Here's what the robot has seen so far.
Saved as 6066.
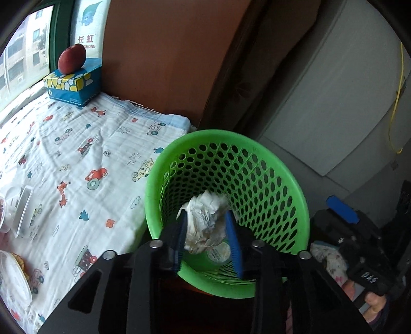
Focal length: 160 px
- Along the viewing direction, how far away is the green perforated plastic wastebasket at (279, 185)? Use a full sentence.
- The range from the camera to the green perforated plastic wastebasket at (279, 185) is 29.8 centimetres.
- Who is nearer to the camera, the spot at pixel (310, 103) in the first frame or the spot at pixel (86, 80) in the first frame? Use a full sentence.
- Between the spot at pixel (310, 103) in the first frame and the spot at pixel (86, 80) in the first frame, the lens is nearest to the spot at pixel (86, 80) in the first frame.
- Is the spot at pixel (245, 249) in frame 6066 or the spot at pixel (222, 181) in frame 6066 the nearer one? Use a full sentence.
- Of the spot at pixel (245, 249) in frame 6066 and the spot at pixel (222, 181) in frame 6066, nearest the camera position is the spot at pixel (245, 249) in frame 6066.
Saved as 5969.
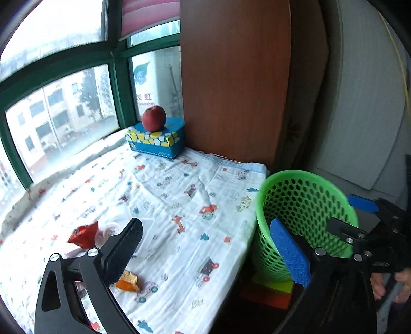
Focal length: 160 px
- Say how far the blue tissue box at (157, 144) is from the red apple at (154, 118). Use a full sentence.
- The blue tissue box at (157, 144) and the red apple at (154, 118) sit about 8.6 centimetres from each other.
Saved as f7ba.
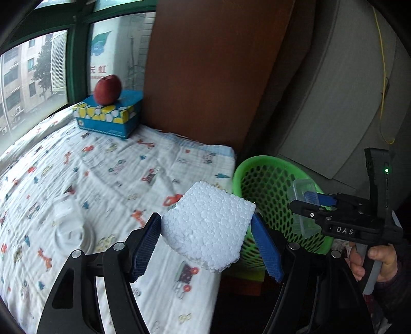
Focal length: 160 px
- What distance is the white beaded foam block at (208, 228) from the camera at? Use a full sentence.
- In camera coordinates, the white beaded foam block at (208, 228) has a depth of 10.6 centimetres.
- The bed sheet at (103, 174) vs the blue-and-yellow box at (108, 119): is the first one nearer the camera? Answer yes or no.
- Yes.
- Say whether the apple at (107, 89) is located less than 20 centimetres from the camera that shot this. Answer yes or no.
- No.
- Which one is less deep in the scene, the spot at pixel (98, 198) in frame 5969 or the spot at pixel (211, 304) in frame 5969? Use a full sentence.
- Weighing the spot at pixel (98, 198) in frame 5969 against the spot at pixel (211, 304) in frame 5969 for camera distance, the nearer is the spot at pixel (211, 304) in frame 5969.
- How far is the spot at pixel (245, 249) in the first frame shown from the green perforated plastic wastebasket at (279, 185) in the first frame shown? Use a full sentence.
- Measured in 3D, the distance from the spot at pixel (245, 249) in the first frame shown to the green perforated plastic wastebasket at (279, 185) in the first frame shown is 25.9 centimetres.
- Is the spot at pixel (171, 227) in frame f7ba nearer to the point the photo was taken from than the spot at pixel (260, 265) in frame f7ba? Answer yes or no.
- Yes.
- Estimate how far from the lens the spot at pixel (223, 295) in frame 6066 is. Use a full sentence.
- From the lens, the spot at pixel (223, 295) in frame 6066 is about 13.1 centimetres away.
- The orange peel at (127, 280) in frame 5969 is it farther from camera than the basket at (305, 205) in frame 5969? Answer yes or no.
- No.
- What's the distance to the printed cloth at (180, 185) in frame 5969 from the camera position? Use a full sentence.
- Relative to the camera, the printed cloth at (180, 185) in frame 5969 sits at a depth of 42.6 centimetres.
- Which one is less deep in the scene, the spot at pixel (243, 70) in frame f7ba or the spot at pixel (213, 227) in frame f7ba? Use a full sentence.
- In the depth comparison of the spot at pixel (243, 70) in frame f7ba and the spot at pixel (213, 227) in frame f7ba, the closer one is the spot at pixel (213, 227) in frame f7ba.
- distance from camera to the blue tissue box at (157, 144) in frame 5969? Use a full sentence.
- Measured from the camera, the blue tissue box at (157, 144) in frame 5969 is 49.1 centimetres away.
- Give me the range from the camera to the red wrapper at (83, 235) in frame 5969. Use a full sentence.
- The estimated depth of the red wrapper at (83, 235) in frame 5969 from the camera is 22.2 centimetres.
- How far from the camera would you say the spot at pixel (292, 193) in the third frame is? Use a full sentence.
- The estimated depth of the spot at pixel (292, 193) in the third frame from the camera is 21.0 centimetres.
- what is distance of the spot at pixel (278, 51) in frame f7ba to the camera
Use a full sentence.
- The spot at pixel (278, 51) in frame f7ba appears at a camera distance of 23.5 centimetres.
